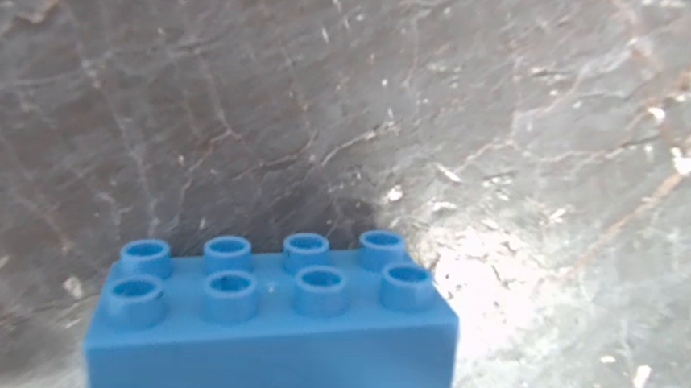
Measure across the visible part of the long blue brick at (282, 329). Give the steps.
Physical span ≈ 6.1 cm
Endpoints: (85, 347), (455, 315)
Apparent span = √((455 - 85)² + (347 - 315)²) = 371 px
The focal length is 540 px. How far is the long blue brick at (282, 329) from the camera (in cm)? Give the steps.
Distance from the camera = focal length × physical span / apparent span = 540 × 6.1 / 371 = 8.9 cm
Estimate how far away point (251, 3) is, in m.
0.101
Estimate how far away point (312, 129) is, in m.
0.110
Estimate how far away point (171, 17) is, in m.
0.100
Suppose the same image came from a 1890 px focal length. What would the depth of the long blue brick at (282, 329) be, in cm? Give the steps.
Distance from the camera = focal length × physical span / apparent span = 1890 × 6.1 / 371 = 31.1 cm
